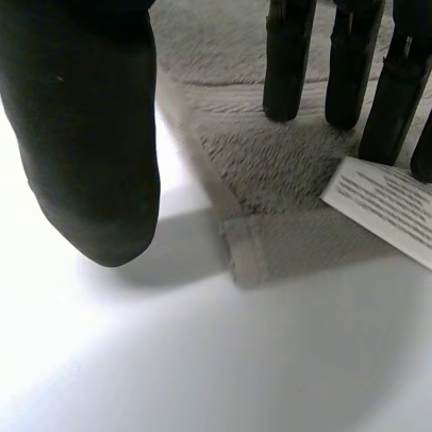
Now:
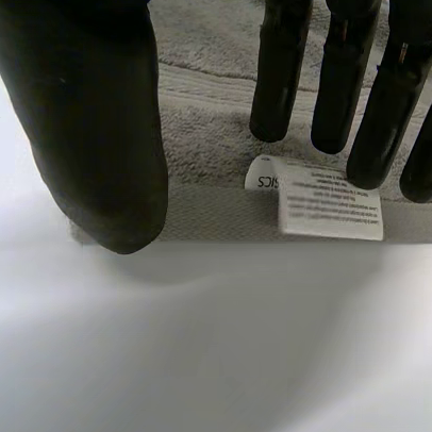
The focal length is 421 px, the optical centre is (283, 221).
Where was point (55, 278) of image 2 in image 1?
[232, 331]
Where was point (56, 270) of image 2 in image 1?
[230, 323]
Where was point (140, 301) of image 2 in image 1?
[316, 339]
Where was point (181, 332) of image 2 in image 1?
[362, 363]
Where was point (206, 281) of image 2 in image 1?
[368, 305]
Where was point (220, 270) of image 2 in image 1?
[377, 291]
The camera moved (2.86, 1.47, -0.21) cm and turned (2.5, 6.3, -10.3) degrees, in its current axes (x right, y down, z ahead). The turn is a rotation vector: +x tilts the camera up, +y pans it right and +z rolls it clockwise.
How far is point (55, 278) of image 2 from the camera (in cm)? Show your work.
Same point in image 1: (232, 331)
Lens distortion: small
Corrected for the turn = (232, 331) rotated by (-2.5, -6.3, 10.3) degrees = (162, 338)
Parallax in x = 162 - 55 = 107 px
Pixels from centre = 162 - 283 = -121 px
Depth = (focal length * move right - pixels from centre * move ahead) / parallax = (421 * 2.86 - (-121) * (-0.21)) / 107 = (1204.06 - 25.41) / 107 = 1178.65 / 107 = 11.0 cm
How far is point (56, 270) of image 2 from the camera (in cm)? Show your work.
Same point in image 1: (230, 323)
Lens distortion: small
Corrected for the turn = (230, 323) rotated by (-2.5, -6.3, 10.3) degrees = (162, 329)
Parallax in x = 162 - 56 = 106 px
Pixels from centre = 162 - 283 = -121 px
Depth = (focal length * move right - pixels from centre * move ahead) / parallax = (421 * 2.86 - (-121) * (-0.21)) / 106 = (1204.06 - 25.41) / 106 = 1178.65 / 106 = 11.1 cm
